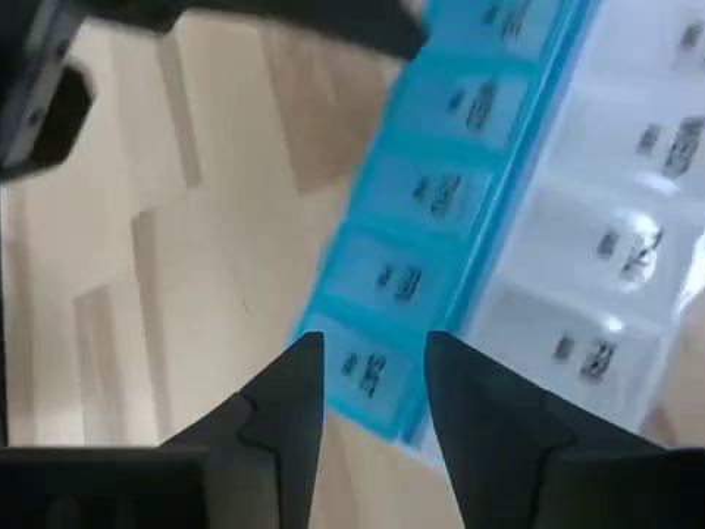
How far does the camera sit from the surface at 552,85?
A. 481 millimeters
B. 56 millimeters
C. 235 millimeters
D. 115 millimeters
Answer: D
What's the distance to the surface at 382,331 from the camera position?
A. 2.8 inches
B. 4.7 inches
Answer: B
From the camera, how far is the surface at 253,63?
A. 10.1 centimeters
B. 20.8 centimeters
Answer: B
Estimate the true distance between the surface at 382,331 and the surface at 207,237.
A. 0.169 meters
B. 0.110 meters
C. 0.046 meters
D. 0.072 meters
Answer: B
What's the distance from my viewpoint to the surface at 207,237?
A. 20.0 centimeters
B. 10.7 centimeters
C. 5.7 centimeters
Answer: A
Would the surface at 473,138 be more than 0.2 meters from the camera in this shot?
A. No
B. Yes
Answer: A
